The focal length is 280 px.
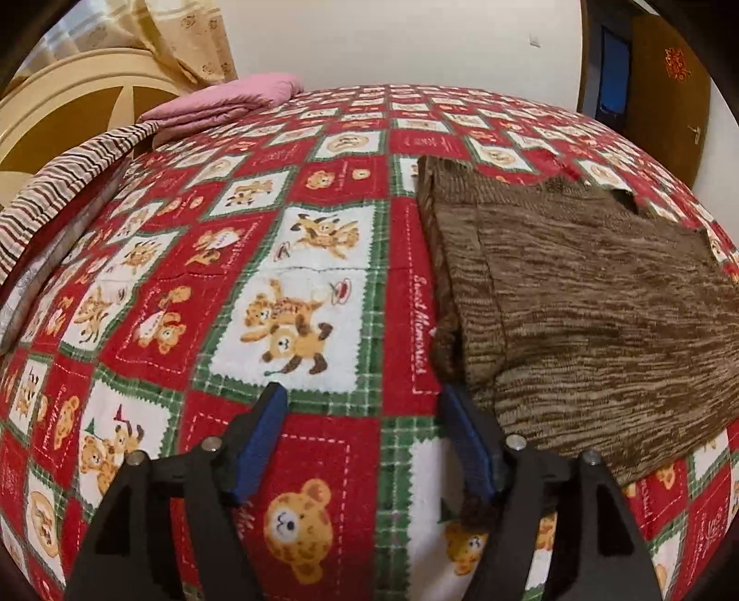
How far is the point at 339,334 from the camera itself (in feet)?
0.44

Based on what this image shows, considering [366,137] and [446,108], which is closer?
[366,137]

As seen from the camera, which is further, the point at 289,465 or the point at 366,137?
the point at 366,137

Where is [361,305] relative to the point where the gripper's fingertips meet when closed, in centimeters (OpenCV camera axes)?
(0.1, -3.9, 1.4)

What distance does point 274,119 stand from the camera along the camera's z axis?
0.51 m

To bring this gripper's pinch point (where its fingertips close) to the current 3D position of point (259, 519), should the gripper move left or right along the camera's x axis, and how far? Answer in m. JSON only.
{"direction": "left", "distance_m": 0.038}

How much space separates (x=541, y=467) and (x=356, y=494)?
6.5 centimetres

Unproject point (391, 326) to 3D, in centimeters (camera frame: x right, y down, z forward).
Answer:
(1.5, 0.6, 13.5)

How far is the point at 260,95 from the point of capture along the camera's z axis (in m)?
0.60

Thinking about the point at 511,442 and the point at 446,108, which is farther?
the point at 446,108

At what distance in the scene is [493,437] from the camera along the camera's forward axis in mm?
74

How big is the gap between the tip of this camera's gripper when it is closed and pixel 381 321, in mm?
34

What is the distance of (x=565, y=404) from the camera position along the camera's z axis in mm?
91

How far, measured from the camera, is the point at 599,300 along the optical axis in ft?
0.39

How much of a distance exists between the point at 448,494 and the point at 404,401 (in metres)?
0.04

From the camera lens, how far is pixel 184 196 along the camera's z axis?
0.921 feet

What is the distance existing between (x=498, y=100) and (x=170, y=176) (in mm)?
928

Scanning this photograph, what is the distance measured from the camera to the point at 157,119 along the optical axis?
58.1 cm

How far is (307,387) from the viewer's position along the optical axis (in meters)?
0.12

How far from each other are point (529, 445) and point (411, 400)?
0.175ft

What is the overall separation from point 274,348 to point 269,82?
3.310ft

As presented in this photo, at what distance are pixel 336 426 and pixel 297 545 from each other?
2.06 inches

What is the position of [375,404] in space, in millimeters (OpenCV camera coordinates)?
(6, 37, 111)

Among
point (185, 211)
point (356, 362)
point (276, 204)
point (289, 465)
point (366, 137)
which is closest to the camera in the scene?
point (289, 465)

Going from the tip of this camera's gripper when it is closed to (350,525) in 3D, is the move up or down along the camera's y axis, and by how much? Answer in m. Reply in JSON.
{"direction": "down", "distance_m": 0.041}

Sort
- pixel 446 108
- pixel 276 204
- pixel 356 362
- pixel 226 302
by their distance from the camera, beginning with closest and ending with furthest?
pixel 356 362, pixel 226 302, pixel 276 204, pixel 446 108

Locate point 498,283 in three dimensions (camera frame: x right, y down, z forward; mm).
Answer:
(69, -16, 128)
